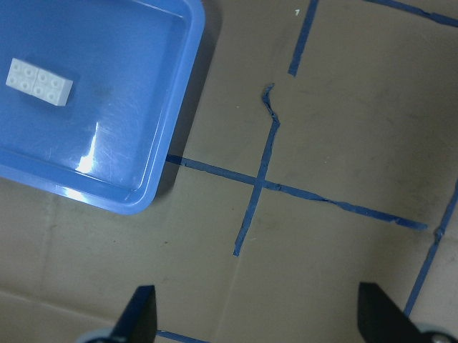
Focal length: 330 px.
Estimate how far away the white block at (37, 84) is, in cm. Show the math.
Physical size ≈ 3.3 cm
Opposite edges: (33, 95), (44, 69)
Size in pixels = √((44 - 33)² + (95 - 69)²) = 28 px
Distance = focal length × physical size / size in pixels = 330 × 3.3 / 28 = 38.9 cm
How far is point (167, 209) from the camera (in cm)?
42.4
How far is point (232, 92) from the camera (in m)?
0.397
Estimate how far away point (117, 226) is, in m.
0.429
